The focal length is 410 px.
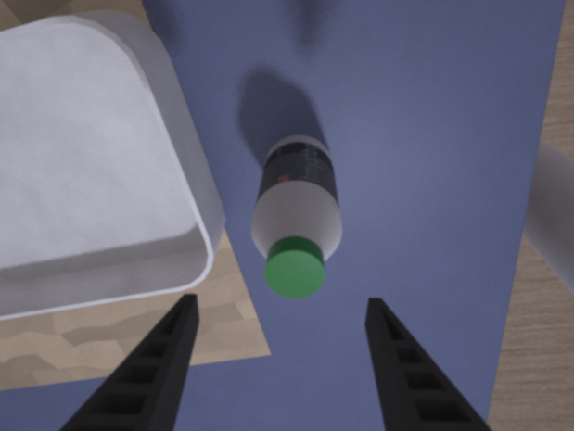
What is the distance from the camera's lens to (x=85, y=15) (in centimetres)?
22.9

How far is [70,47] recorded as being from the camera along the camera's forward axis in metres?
0.28

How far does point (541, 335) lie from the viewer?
4.349ft

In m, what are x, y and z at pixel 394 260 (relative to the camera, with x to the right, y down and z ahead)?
(0.094, 0.040, 0.358)

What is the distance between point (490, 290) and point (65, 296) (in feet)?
1.22

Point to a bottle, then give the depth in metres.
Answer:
[297,216], 0.214 metres

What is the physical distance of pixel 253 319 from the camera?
0.40m

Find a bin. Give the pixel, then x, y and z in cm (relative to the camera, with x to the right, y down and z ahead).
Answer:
(92, 169), at (-15.3, -3.6, 32.0)

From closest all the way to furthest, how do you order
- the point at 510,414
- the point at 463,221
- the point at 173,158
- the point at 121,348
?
1. the point at 173,158
2. the point at 463,221
3. the point at 121,348
4. the point at 510,414

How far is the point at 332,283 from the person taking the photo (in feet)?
1.22

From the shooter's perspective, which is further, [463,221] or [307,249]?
[463,221]

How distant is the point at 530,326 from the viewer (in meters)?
1.31

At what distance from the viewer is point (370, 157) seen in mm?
310

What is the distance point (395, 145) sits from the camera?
0.30 meters

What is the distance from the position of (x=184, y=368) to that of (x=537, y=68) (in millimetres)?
287

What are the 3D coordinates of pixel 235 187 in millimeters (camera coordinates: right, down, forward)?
(-42, -22, 328)

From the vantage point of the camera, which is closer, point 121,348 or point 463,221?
point 463,221

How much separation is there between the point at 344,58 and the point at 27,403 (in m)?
0.53

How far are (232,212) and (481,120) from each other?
0.20m
